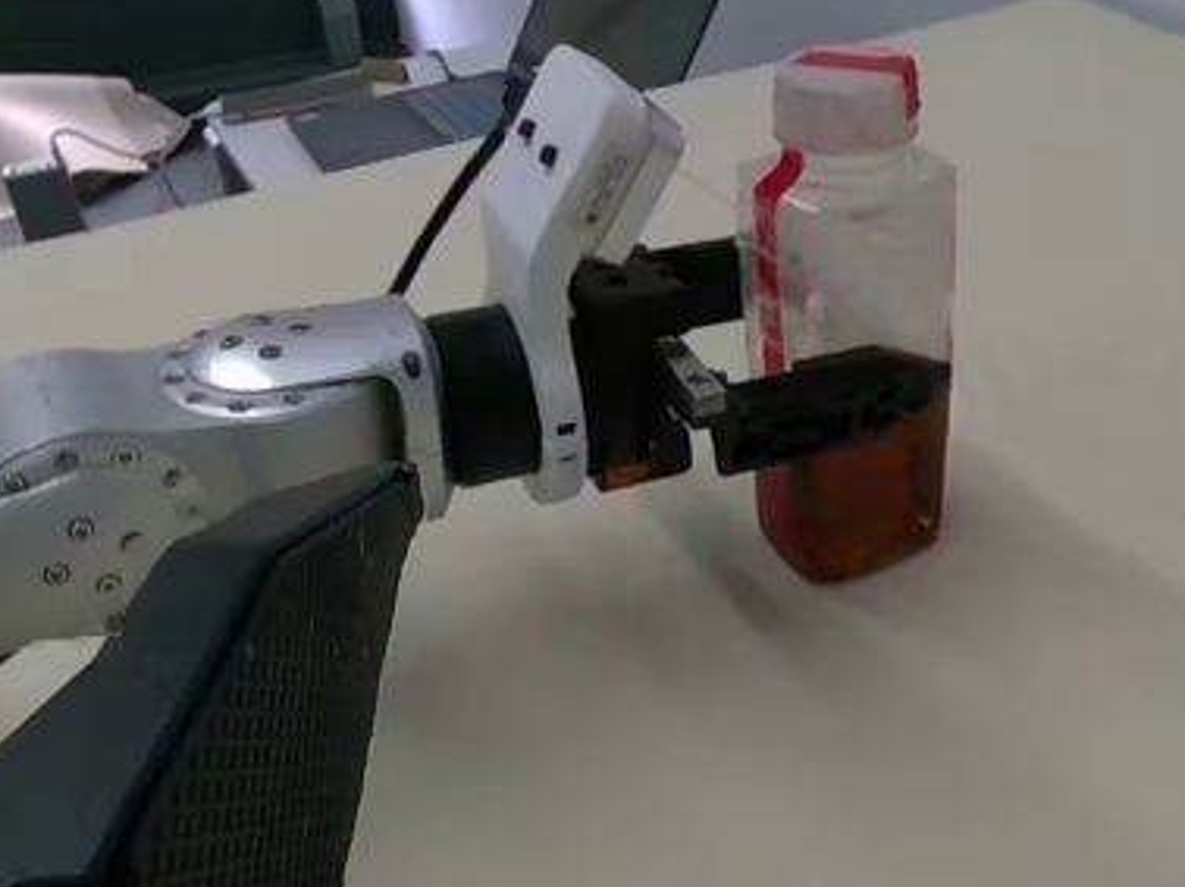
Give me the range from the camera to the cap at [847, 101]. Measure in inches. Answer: Looks like 12.4 in.
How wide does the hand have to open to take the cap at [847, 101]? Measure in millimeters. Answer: Around 38 mm across.
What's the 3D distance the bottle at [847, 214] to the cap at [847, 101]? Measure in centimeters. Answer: roughly 3.0 cm
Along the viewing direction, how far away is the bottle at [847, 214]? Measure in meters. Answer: I'd estimate 0.328 m.
